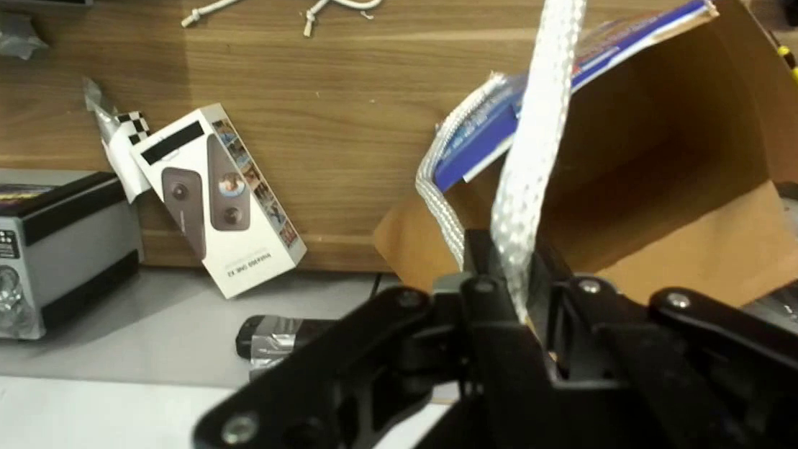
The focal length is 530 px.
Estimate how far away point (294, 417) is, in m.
0.086
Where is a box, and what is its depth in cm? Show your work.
Location: (196, 163)
Edges: (172, 123), (266, 279)
Apparent size = sqrt((266 - 172)^2 + (279 - 123)^2) = 182 px
Physical size ≈ 22.6 cm
Depth = focal length * physical size / apparent size = 530 * 22.6 / 182 = 65.8 cm
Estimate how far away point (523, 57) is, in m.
0.644
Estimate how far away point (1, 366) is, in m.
0.560
